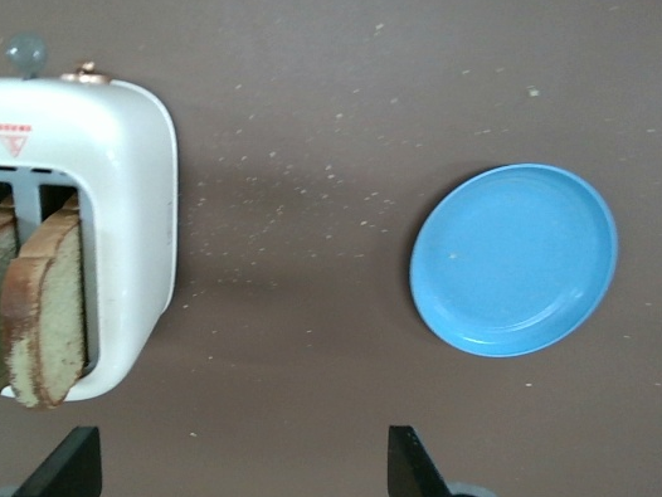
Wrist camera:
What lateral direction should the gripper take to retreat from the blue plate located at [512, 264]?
left

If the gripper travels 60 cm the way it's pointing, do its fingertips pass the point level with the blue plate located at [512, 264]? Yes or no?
yes

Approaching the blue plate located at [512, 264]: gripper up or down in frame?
up

